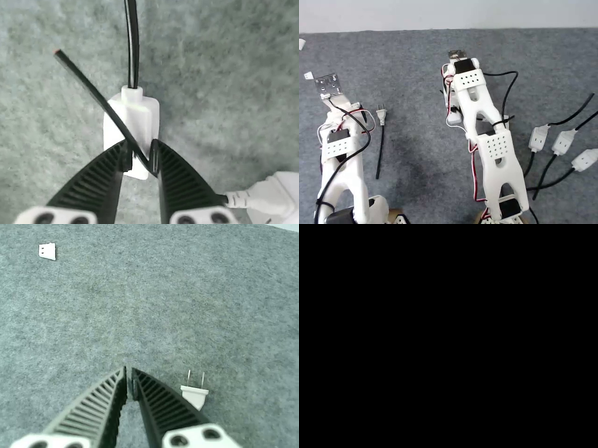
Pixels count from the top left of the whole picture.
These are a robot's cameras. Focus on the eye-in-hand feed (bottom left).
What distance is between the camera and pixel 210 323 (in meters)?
0.212

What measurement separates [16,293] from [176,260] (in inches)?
6.77

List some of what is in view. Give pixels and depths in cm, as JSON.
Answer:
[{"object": "loose plug", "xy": [194, 394], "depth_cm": 17.1}]

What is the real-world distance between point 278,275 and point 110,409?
244 millimetres

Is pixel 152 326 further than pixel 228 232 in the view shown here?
No

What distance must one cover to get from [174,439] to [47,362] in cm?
14.8

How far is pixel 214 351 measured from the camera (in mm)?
200

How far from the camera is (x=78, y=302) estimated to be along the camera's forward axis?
21.3 cm

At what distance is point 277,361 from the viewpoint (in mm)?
199

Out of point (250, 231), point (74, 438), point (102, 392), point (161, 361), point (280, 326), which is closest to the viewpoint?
point (74, 438)

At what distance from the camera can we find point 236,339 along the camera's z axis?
0.206 m

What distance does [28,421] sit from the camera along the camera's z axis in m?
0.166

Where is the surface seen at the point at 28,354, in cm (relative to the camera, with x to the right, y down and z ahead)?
(-10.2, 1.9, 18.8)

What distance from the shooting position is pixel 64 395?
0.575ft

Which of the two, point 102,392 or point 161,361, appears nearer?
point 102,392

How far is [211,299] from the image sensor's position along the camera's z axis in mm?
223

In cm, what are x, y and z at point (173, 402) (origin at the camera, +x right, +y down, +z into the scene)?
(1.3, 3.1, 9.4)

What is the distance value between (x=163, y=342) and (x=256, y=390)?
0.298 feet
